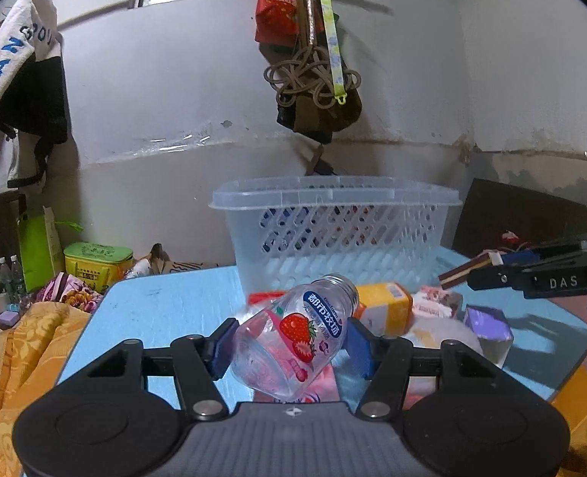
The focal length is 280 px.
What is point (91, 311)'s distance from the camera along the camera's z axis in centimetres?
70.7

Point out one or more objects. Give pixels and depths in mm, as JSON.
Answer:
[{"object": "bottle", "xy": [291, 339], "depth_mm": 121}]

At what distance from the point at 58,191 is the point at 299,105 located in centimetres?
99.1

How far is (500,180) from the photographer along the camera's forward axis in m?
1.050

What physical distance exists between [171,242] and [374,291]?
952 mm

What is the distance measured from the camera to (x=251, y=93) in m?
0.955

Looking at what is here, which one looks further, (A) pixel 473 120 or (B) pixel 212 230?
(A) pixel 473 120

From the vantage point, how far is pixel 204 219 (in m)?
1.029

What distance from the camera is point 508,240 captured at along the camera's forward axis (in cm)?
89.6

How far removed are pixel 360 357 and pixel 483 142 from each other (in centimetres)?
148.1

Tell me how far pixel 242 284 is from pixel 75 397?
25.5 cm

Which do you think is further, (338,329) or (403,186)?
(403,186)

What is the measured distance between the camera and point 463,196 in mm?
1249

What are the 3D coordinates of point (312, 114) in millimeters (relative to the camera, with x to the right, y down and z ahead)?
(56, -377, 801)

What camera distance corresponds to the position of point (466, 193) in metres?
1.250

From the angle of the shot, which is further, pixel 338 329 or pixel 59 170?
pixel 59 170

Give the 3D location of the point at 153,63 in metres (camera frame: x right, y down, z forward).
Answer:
(-0.529, -0.682, 0.835)

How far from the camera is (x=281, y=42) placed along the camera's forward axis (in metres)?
0.806
